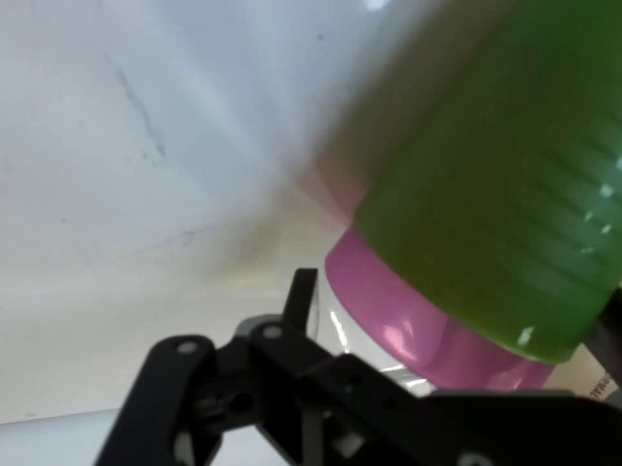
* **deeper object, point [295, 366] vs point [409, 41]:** Point [409, 41].
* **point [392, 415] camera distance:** 80mm.
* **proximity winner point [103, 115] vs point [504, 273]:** Point [504, 273].
